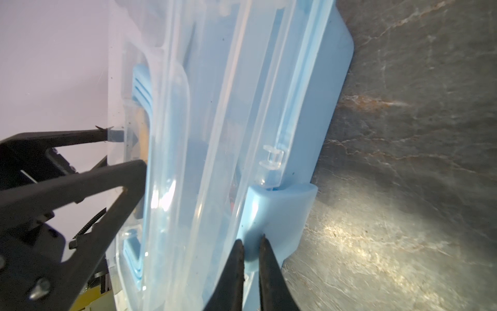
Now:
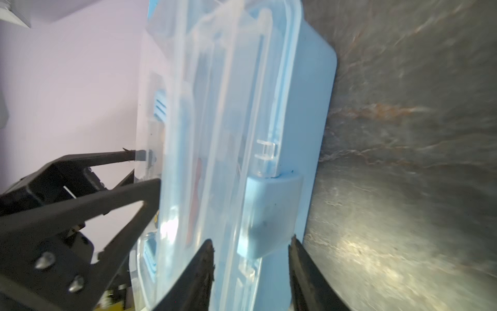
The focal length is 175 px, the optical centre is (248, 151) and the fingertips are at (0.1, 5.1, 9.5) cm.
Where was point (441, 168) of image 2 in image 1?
[411, 159]
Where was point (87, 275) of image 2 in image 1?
[54, 277]
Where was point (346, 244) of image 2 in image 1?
[323, 228]
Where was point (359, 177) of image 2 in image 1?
[338, 166]
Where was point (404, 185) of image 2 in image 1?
[377, 175]
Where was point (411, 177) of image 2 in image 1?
[384, 167]
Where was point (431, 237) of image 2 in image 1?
[397, 221]
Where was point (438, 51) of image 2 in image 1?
[419, 46]
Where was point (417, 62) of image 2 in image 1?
[399, 56]
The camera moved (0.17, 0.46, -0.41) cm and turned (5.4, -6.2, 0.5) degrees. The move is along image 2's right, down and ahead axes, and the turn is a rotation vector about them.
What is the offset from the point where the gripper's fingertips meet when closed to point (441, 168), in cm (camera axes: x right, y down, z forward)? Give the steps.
Match in image 1: (411, 159)
Lens distortion: small
Corrected for the turn = (411, 159) rotated by (-5.4, 6.2, -0.5) degrees = (452, 176)
Parallax in x = 452 - 441 = 11 px
Pixels from centre = 452 - 248 = 204 px
Depth = (focal length * move right - pixels from centre * move ahead) / parallax = (175 * 0.17 - 204 * (-0.41)) / 11 = (29.75 - (-83.64)) / 11 = 113.39 / 11 = 10.3 cm
Right of the camera = (x - centre x) * depth / focal length = (441 - 248) * 10.3 / 175 = 11.4 cm
Down from the camera = (y - centre y) * depth / focal length = (168 - 151) * 10.3 / 175 = 1.0 cm
Offset = (right, down, depth) - fingertips = (11.4, 1.0, 10.3) - (0.1, 5.1, 9.5) = (11.3, -4.1, 0.8) cm
Is that point where the fingertips would close? no
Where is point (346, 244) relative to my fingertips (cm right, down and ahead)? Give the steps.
Match in image 1: (323, 228)
Lens distortion: small
Corrected for the turn = (323, 228) rotated by (-5.4, 6.2, -0.5) degrees = (352, 253)
Parallax in y = 253 - 244 = 9 px, too small to triangulate
Depth ≈ 14.0 cm
Right of the camera ≈ 7.9 cm
Down from the camera ≈ 7.0 cm
Offset = (right, down, depth) - fingertips = (7.9, 7.0, 14.0) - (0.1, 5.1, 9.5) = (7.8, 1.9, 4.5) cm
Is that point where the fingertips would close? no
